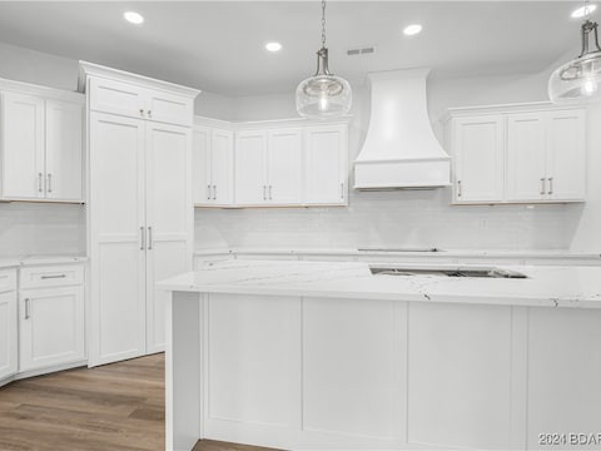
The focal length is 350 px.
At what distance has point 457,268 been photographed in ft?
8.07

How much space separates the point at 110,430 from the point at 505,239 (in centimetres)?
413

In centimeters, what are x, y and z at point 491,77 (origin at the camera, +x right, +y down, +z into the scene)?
(217, -169, 412)

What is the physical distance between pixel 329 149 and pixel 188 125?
62.5 inches

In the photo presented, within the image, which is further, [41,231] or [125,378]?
[41,231]

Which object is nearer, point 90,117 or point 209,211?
point 90,117

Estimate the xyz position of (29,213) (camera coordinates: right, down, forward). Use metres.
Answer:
(-2.51, -0.11, 3.18)

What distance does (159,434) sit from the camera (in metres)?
2.00

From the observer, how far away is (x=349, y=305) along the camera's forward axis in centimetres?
179

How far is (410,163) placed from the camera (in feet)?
12.2

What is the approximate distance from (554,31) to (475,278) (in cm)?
273

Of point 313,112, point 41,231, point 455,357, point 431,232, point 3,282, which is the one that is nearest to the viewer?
point 455,357

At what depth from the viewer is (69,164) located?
308 centimetres

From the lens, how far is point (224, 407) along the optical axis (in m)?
1.93

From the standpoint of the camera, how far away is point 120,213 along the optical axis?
3089 mm

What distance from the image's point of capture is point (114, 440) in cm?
193

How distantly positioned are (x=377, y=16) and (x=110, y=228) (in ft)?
9.37

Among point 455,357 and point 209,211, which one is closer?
point 455,357

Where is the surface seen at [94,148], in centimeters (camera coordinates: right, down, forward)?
(-176, -66, 296)

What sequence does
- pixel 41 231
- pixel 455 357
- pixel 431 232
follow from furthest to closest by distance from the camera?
pixel 431 232 > pixel 41 231 > pixel 455 357

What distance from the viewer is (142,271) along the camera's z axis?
321cm

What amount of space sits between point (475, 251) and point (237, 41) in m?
3.26

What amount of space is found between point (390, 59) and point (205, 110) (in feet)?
7.54
